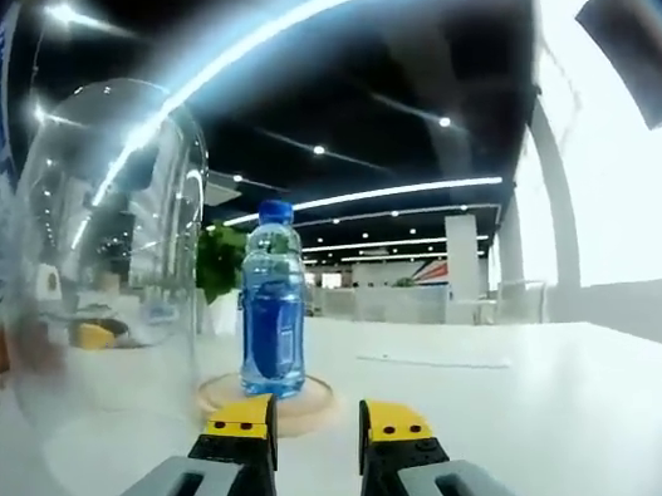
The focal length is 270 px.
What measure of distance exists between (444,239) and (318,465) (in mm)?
5500

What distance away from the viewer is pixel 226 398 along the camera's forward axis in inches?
8.72

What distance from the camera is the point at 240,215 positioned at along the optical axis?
16.240 feet

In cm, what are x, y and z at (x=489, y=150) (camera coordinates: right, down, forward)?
(230.0, -147.0, 319.1)

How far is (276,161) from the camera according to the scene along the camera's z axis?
11.905 ft

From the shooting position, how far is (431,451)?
0.185 ft

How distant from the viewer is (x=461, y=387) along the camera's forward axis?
0.945 ft

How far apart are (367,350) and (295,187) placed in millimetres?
4009

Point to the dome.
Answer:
[108, 250]

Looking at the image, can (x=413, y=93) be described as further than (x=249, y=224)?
No

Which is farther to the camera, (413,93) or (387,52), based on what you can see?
(413,93)

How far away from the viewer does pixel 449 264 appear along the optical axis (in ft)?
15.925

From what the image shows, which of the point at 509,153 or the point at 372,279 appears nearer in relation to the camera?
the point at 509,153

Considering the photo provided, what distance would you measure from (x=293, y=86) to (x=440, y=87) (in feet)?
5.087

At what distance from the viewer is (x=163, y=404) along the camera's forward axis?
20.2 centimetres

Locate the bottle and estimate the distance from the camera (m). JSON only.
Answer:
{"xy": [274, 300], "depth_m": 0.245}

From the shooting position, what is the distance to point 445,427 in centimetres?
18.7

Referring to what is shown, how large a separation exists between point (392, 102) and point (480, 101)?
1065mm

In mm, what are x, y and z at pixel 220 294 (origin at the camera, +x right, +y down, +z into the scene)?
(-282, 116, 629)
